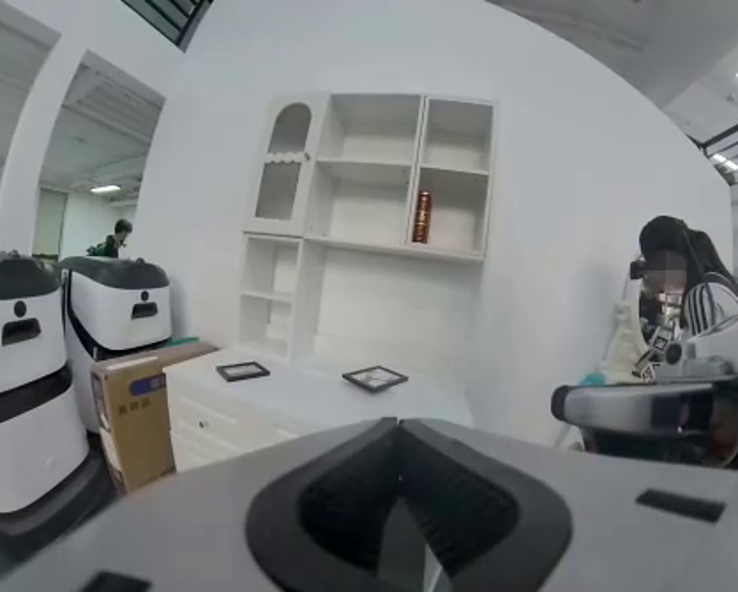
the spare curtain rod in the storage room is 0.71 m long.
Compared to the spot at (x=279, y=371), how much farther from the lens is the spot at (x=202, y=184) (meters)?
0.530 m
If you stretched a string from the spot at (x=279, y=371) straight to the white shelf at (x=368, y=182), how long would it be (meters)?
0.914 m
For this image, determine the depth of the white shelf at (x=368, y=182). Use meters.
1.212 m
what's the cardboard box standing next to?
the white cabinet with drawers
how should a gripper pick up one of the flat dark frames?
grip it gently by its outer edges and keep it level so you don't press on the middle.
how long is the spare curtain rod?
it's 0.71 m long.
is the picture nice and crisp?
not really, it's a bit soft and the wide lens bends things near the edges.
